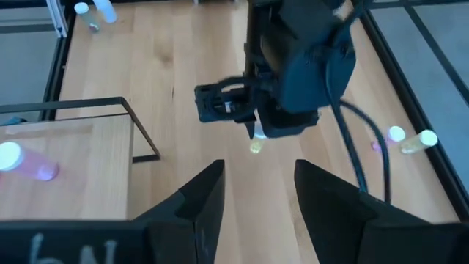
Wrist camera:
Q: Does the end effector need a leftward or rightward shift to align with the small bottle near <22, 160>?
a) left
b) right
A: a
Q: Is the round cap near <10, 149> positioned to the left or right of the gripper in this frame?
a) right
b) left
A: b
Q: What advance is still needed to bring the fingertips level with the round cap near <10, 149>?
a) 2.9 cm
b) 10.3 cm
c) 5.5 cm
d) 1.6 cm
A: b
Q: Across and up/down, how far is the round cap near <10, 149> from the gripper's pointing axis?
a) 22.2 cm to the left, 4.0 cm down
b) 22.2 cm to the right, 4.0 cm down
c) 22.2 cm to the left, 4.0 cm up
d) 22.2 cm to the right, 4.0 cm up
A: a
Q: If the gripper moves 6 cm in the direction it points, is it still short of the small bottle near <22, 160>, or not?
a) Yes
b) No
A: a
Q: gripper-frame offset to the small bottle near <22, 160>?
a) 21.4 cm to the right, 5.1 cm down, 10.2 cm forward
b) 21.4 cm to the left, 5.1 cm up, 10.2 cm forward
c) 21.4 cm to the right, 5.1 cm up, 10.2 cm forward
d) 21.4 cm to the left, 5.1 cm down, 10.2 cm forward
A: d
